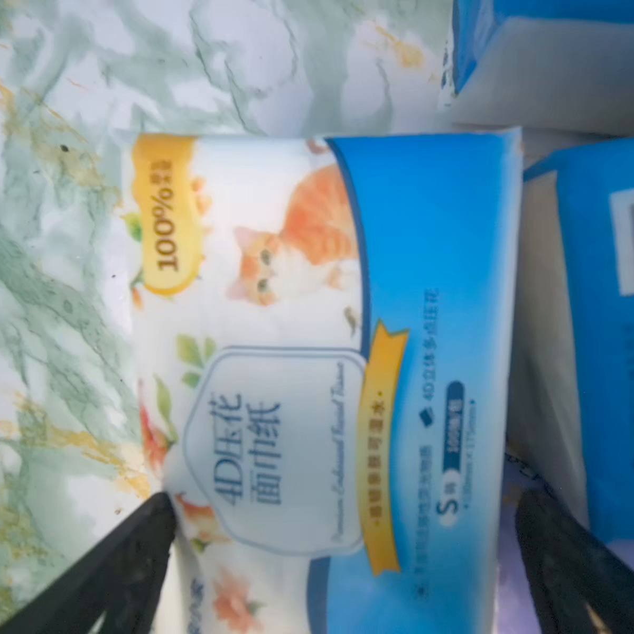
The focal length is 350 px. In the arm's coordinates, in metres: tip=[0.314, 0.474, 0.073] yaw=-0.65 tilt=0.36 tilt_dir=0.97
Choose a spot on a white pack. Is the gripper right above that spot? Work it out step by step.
White pack: at (303, 329)
Spot straight below the gripper: (338, 512)
Offset right in the picture ≈ -0.008 m
Offset up in the picture ≈ 0.049 m
Picture right, in the arm's axes = (cos(yaw), sin(yaw)) = (cos(-0.65), sin(-0.65)) = (0.796, -0.605)
Picture up, in the arm's axes = (-sin(yaw), cos(yaw)) = (0.605, 0.796)
Move = offset right * picture right + offset up * picture up = -0.008 * (0.796, -0.605) + 0.049 * (0.605, 0.796) = (0.023, 0.044) m
New position = tip + move = (0.314, 0.474) + (0.023, 0.044) = (0.337, 0.518) m
Distance to move = sqrt(0.023^2 + 0.044^2) = 0.050 m
Lined up (within 0.02 m)? 0.050 >= 0.02, so no
